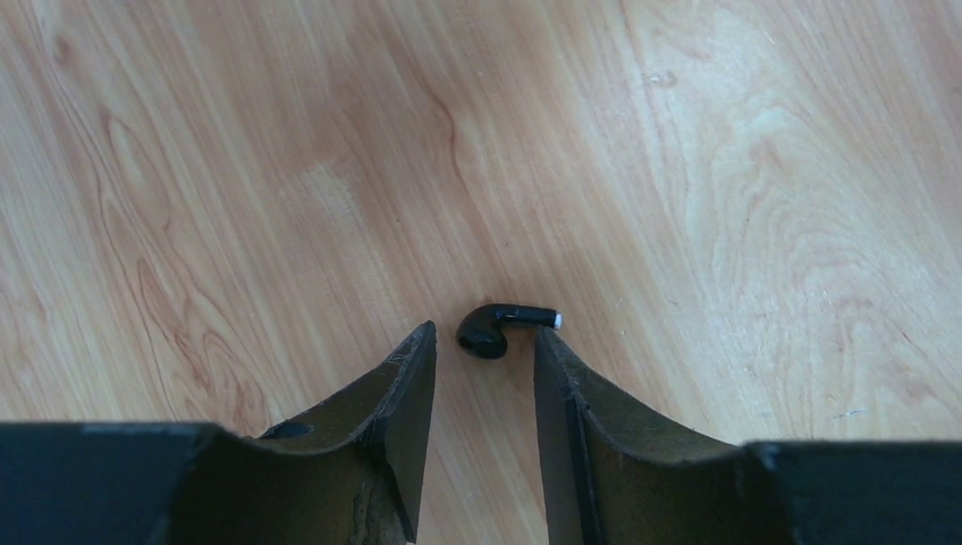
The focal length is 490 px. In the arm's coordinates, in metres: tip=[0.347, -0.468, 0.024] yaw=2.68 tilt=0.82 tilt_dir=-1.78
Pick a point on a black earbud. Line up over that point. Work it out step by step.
Black earbud: pixel (482, 340)
Going straight down, the gripper lands at: (486, 333)
Gap right in the image ~ -0.001 m
Gap up in the image ~ -0.003 m
Image right, in the arm's axes = (cos(yaw), sin(yaw)) = (cos(2.68), sin(2.68)) = (-0.895, 0.445)
Image up, in the arm's axes = (-sin(yaw), cos(yaw)) = (-0.445, -0.895)
Move = gap right * image right + gap up * image up = -0.001 * (-0.895, 0.445) + (-0.003) * (-0.445, -0.895) = (0.002, 0.002) m
Target = tip + move = (0.347, -0.468) + (0.002, 0.002) = (0.349, -0.466) m
Length of the move = sqrt(0.002**2 + 0.002**2) = 0.003 m
Lined up to begin with (within 0.02 m)? 0.003 < 0.02, so yes
